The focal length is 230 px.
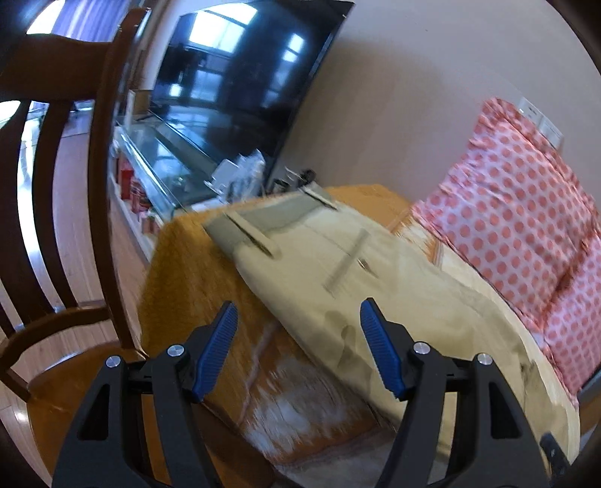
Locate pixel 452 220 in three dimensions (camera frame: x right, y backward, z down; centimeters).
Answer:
(35.9, -46.0, -5.7)

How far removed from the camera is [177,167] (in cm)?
80.0

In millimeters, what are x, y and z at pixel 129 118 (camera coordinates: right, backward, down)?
(-1242, -1152, -917)

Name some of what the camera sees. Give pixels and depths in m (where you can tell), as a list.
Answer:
- large TV (244, 75): 0.655 m
- dark wooden chair (56, 225)
- glass cabinet (158, 165)
- orange-covered table (188, 263): 0.177 m

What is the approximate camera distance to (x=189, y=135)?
0.940m

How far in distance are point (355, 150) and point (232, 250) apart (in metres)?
0.654

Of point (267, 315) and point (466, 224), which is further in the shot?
point (466, 224)

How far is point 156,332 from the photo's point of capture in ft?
0.812

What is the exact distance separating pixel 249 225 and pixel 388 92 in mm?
677

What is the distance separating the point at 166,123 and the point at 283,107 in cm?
91.2

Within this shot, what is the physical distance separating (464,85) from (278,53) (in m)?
0.583

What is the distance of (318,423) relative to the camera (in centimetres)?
13.2

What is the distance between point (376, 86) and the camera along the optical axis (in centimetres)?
57.5

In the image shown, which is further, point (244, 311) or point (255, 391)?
point (255, 391)

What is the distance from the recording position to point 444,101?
47.7 cm

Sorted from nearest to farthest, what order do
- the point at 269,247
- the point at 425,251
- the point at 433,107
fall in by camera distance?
the point at 269,247
the point at 425,251
the point at 433,107

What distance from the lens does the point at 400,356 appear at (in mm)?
70

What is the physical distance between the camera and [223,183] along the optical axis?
0.627m
